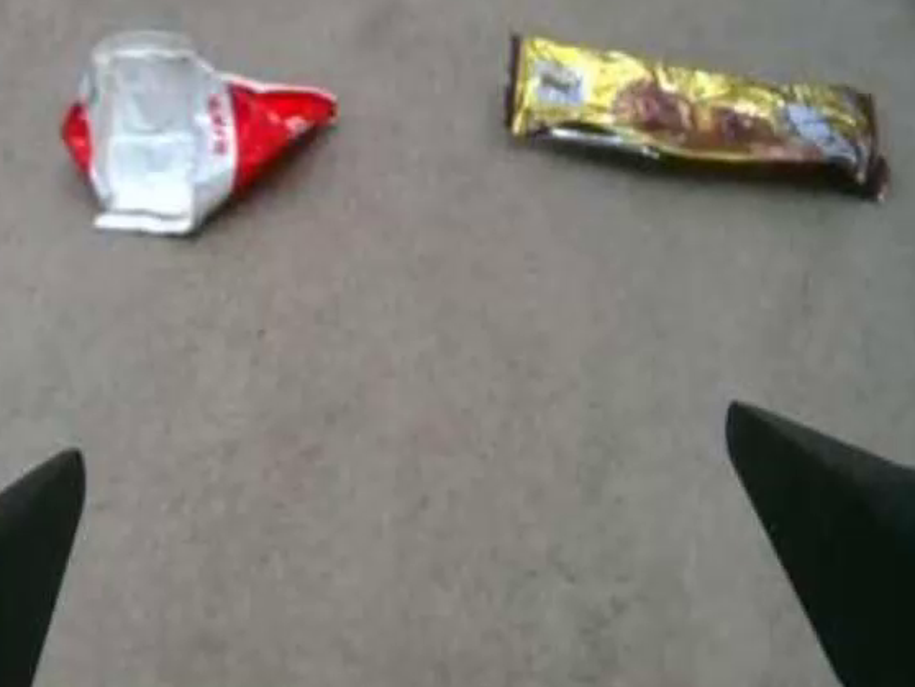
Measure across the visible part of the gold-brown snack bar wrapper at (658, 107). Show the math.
True size ≈ 19.5 cm
Opposite edges: (509, 82), (878, 145)
Size in the image = √((878 - 509)² + (145 - 82)²) = 374 px
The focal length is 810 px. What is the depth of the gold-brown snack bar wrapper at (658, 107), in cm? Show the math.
Distance = focal length × true size / size in the image = 810 × 19.5 / 374 = 42.2 cm
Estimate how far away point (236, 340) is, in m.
0.41
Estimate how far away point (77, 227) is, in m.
0.48
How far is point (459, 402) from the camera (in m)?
0.38
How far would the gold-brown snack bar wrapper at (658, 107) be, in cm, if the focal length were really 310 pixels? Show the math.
Distance = focal length × true size / size in the image = 310 × 19.5 / 374 = 16.2 cm
